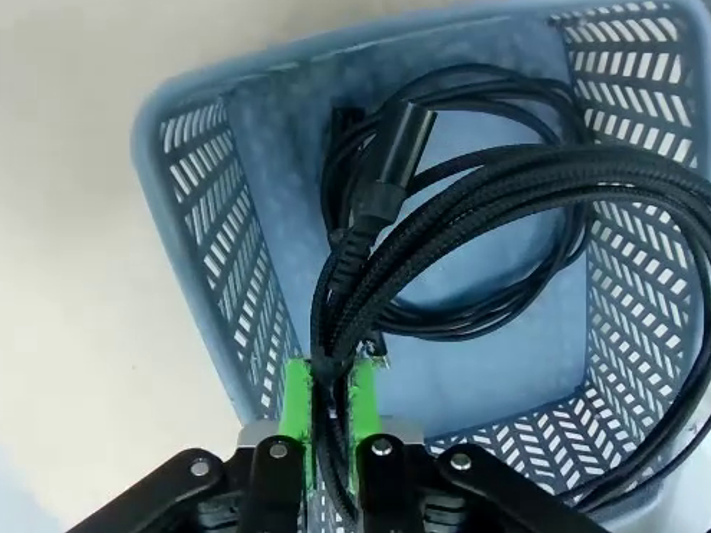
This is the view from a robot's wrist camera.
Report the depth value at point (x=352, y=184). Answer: Roughly 280 mm
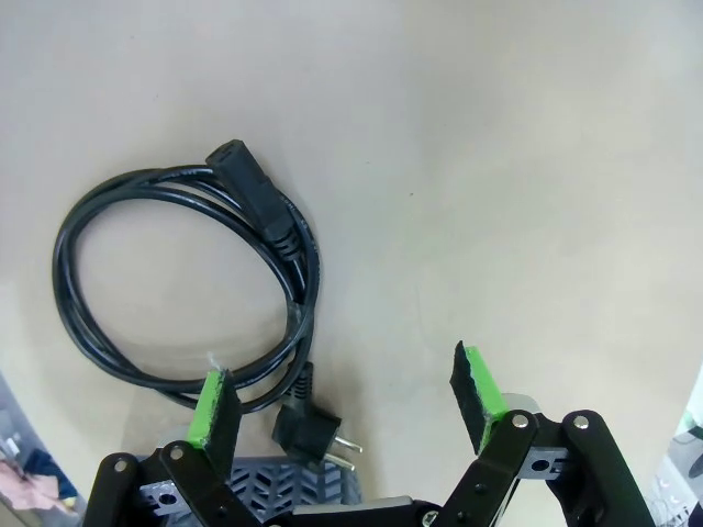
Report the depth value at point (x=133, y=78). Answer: Roughly 163 mm
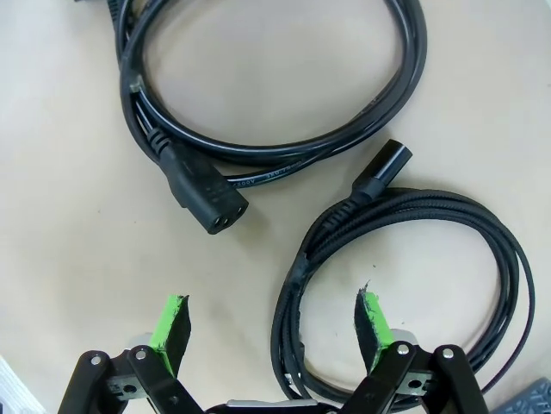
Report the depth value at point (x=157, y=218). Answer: Roughly 170 mm
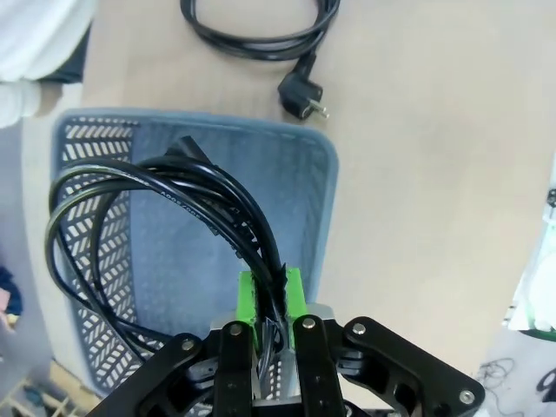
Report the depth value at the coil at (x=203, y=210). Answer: Roughly 127 mm
